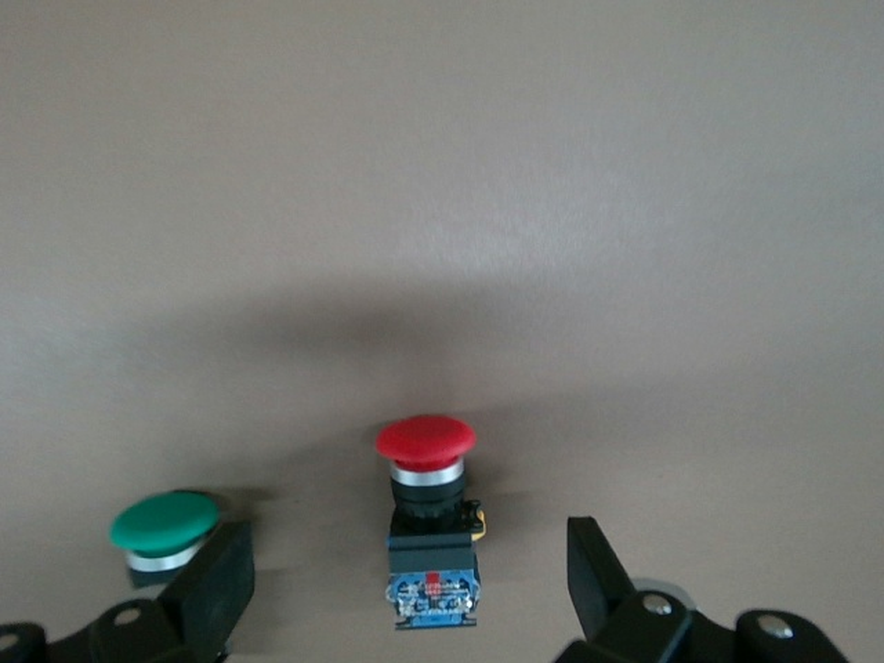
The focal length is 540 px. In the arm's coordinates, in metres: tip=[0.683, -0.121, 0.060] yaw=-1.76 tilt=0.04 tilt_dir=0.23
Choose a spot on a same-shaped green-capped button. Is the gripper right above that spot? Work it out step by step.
Same-shaped green-capped button: pixel (163, 533)
Where the gripper would land: (418, 481)
Error right in the picture ≈ -0.100 m
Error up in the picture ≈ -0.020 m
Picture right, in the arm's axes = (cos(yaw), sin(yaw)) = (cos(-1.76), sin(-1.76)) = (-0.188, -0.982)
Picture up, in the arm's axes = (-sin(yaw), cos(yaw)) = (0.982, -0.188)
Move = error right × picture right + error up × picture up = -0.100 × (-0.188, -0.982) + (-0.020) × (0.982, -0.188) = (-0.001, 0.102) m
Target = tip + move = (0.683, -0.121) + (-0.001, 0.102) = (0.682, -0.019) m
Distance to move = √((-0.001)² + 0.102²) = 0.102 m
Lined up (within 0.02 m)? 0.102 ≥ 0.02, so no
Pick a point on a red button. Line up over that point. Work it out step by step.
Red button: pixel (426, 525)
Where the gripper would land: (418, 481)
Error right in the picture ≈ 0.003 m
Error up in the picture ≈ -0.020 m
Picture right, in the arm's axes = (cos(yaw), sin(yaw)) = (cos(-1.76), sin(-1.76)) = (-0.188, -0.982)
Picture up, in the arm's axes = (-sin(yaw), cos(yaw)) = (0.982, -0.188)
Move = error right × picture right + error up × picture up = 0.003 × (-0.188, -0.982) + (-0.020) × (0.982, -0.188) = (-0.020, 0.001) m
Target = tip + move = (0.683, -0.121) + (-0.020, 0.001) = (0.663, -0.120) m
Distance to move = √((-0.020)² + 0.001²) = 0.02002 m
Lined up before moving (within 0.02 m)? 0.02002 ≥ 0.02, so no
